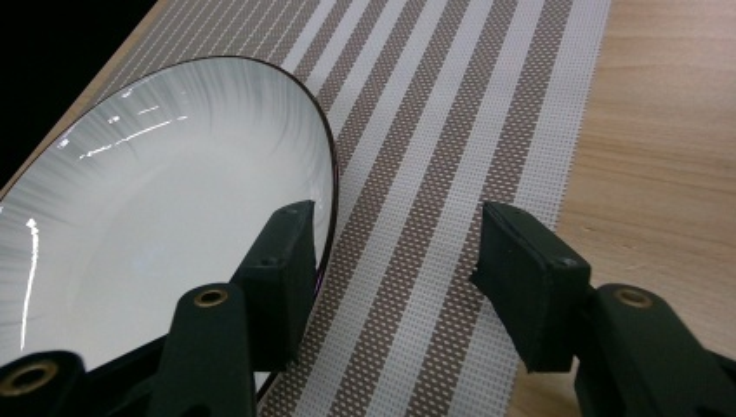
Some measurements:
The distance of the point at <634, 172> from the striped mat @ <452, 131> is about 2.5 inches.
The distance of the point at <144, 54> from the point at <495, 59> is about 9.4 inches.
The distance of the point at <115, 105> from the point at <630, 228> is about 8.9 inches.
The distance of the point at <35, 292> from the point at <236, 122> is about 4.7 inches.
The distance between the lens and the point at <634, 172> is 4.8 inches.
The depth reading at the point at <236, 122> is 7.0 inches.
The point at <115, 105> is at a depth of 7.4 inches.
